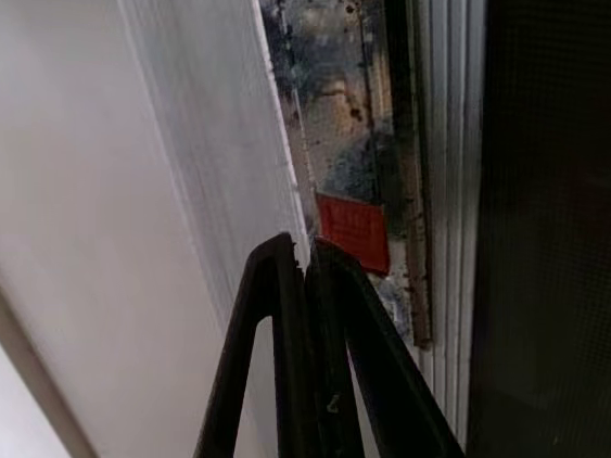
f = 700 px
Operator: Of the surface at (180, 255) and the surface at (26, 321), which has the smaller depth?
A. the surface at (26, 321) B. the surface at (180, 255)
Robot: B. the surface at (180, 255)
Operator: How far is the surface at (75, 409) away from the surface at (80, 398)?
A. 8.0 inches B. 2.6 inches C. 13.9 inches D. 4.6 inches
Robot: B. 2.6 inches
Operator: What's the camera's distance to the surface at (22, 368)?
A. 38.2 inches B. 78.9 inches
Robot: A. 38.2 inches
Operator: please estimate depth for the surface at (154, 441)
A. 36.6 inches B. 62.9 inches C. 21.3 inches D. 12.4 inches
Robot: A. 36.6 inches
